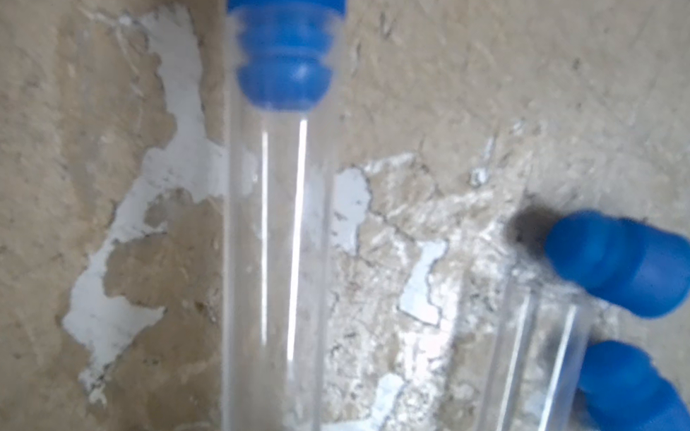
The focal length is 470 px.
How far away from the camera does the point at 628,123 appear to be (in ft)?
0.36

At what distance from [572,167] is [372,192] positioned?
0.137 feet

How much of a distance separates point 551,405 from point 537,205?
4.1 cm

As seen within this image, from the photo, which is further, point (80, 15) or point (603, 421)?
point (603, 421)

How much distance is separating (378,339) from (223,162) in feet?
0.15

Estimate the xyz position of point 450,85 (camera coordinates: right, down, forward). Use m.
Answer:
(0.019, -0.023, 0.098)

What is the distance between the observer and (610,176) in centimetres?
10.9

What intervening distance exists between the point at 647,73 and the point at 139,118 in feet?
0.33

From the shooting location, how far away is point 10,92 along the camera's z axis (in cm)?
7.6

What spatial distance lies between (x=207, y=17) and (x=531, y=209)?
0.07m

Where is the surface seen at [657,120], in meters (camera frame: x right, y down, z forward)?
(0.062, -0.018, 0.110)

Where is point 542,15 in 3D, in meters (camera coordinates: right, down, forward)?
(0.036, -0.036, 0.102)

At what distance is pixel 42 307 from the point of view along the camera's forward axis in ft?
0.26

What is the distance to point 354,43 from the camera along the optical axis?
0.09 metres

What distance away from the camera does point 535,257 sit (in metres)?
0.11

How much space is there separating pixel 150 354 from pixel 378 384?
0.153ft

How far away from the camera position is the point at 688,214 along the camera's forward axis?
114mm

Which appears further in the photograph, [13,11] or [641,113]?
[641,113]

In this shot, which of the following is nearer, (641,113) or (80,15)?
(80,15)

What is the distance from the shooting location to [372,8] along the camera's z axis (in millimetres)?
93

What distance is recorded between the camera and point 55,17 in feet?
0.26
